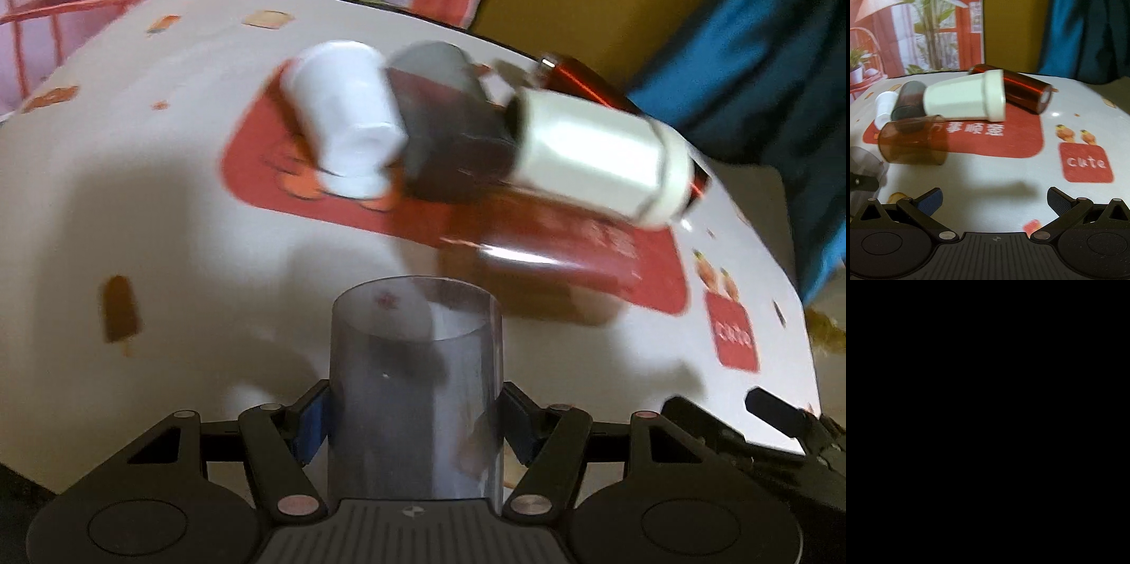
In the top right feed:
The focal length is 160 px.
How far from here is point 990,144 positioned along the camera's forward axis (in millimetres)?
246

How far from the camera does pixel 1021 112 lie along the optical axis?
302 mm

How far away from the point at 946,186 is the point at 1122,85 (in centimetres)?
54.5

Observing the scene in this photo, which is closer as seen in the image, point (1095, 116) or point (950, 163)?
point (950, 163)

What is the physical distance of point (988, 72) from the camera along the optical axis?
23.3 cm

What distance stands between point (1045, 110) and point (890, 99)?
1.033 ft

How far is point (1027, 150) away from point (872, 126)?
0.33 meters

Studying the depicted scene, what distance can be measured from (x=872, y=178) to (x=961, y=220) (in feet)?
0.36

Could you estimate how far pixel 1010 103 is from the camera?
324 millimetres

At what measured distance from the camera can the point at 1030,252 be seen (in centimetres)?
4.5

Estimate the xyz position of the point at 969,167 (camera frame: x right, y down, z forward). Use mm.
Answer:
(-29, 38, 216)

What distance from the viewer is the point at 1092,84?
1.353ft

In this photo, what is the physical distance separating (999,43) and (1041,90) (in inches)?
15.42

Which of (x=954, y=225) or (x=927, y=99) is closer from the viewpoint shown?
(x=954, y=225)

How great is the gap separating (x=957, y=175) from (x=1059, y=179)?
0.450 feet

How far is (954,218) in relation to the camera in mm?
166

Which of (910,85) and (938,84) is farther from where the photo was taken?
(910,85)

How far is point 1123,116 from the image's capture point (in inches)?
12.00

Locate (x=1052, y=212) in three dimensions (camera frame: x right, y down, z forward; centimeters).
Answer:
(7.3, 8.5, 16.7)

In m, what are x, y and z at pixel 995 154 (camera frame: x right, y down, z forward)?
(0.008, 0.021, 0.233)

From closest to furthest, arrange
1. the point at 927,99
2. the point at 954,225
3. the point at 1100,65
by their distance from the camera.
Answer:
the point at 954,225 → the point at 927,99 → the point at 1100,65

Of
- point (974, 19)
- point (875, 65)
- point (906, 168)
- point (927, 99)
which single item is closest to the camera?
point (906, 168)

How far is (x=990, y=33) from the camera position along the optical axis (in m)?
0.53
